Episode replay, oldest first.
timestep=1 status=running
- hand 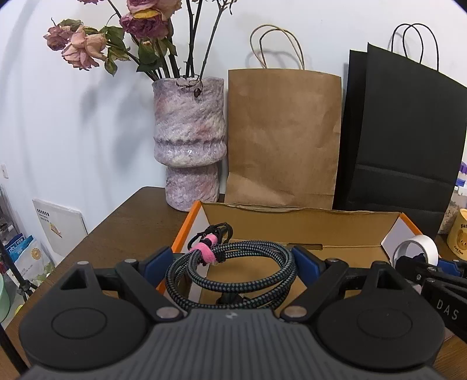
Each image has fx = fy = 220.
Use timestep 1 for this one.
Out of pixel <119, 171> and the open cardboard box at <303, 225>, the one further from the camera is pixel <119, 171>.
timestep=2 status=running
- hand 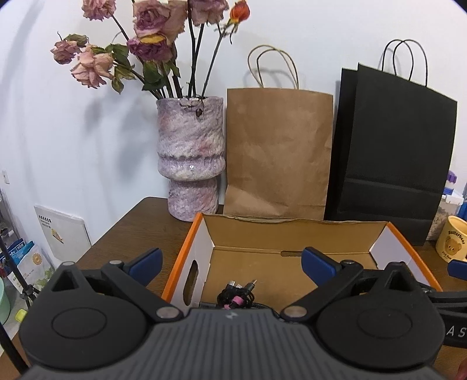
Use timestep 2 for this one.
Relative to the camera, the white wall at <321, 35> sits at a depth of 0.34 metres.
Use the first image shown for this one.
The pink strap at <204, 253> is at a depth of 0.15 metres.
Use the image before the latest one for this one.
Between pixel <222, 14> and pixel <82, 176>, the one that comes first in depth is pixel <222, 14>.
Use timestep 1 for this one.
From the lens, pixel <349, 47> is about 0.32 metres away.
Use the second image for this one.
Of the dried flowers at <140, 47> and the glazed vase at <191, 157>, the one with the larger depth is the glazed vase.
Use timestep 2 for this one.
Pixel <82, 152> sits 0.57 metres from the camera.
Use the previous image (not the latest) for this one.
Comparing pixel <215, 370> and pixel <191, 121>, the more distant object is pixel <191, 121>.
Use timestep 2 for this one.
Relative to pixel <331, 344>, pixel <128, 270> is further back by 0.05 metres.
